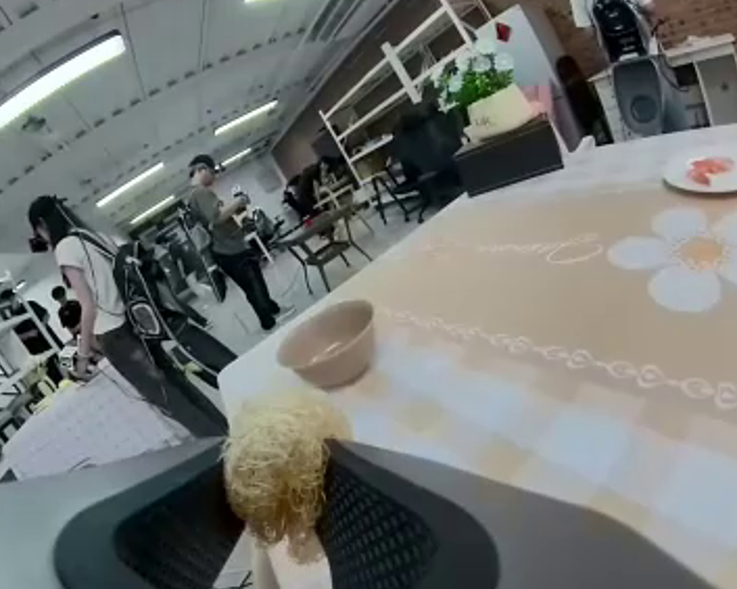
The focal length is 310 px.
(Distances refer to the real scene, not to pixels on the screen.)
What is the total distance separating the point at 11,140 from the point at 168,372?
288.1 centimetres

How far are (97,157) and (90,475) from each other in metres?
4.716

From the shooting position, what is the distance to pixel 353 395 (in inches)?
11.69

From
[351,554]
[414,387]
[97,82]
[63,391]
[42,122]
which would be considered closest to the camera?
[351,554]

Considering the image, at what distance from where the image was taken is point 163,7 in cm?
156.5

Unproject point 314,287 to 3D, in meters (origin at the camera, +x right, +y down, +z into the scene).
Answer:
(-0.550, -0.076, 3.188)

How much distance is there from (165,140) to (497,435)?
17.501ft

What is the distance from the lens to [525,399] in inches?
8.36

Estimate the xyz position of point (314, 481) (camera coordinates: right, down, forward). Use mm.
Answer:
(-15, 61, 93)

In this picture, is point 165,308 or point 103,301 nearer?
point 103,301

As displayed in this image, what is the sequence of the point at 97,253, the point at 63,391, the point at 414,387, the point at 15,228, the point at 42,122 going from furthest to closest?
the point at 15,228
the point at 42,122
the point at 63,391
the point at 97,253
the point at 414,387

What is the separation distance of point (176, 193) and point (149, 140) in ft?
2.983

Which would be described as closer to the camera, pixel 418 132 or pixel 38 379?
pixel 38 379

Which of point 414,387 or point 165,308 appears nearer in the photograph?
point 414,387

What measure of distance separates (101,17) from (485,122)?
2615mm

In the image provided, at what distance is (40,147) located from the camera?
187.8cm

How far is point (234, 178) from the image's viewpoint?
13.983 ft

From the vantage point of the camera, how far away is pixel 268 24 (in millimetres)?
2742

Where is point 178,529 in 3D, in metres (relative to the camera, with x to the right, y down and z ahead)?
(-0.045, 0.062, 0.059)

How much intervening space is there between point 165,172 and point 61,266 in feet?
13.708

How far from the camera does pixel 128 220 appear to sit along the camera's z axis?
379.5 centimetres

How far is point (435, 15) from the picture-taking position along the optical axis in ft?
8.330

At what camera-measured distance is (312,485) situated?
93 millimetres
